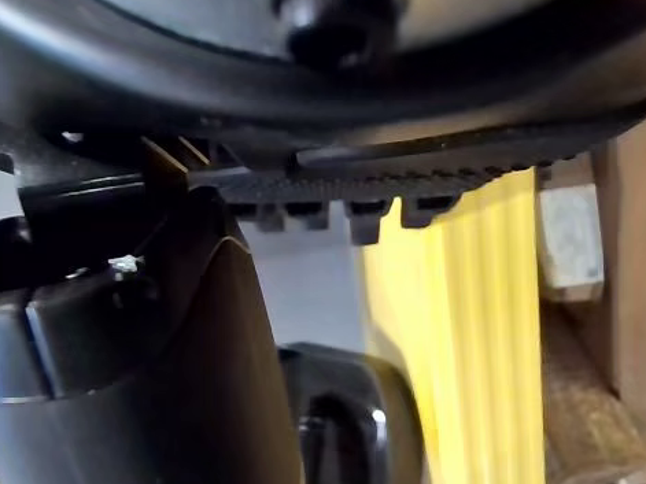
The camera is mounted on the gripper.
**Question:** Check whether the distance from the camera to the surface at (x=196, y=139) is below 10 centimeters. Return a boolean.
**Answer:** true

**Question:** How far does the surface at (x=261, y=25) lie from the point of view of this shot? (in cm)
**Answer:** approx. 5.3 centimeters

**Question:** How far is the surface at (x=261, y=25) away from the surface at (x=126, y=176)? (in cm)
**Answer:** approx. 3.0 centimeters

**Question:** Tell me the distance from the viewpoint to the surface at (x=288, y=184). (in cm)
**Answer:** approx. 8.0 centimeters

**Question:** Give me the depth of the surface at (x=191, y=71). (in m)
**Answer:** approx. 0.055 meters

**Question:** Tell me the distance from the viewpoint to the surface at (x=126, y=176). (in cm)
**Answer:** approx. 6.4 centimeters

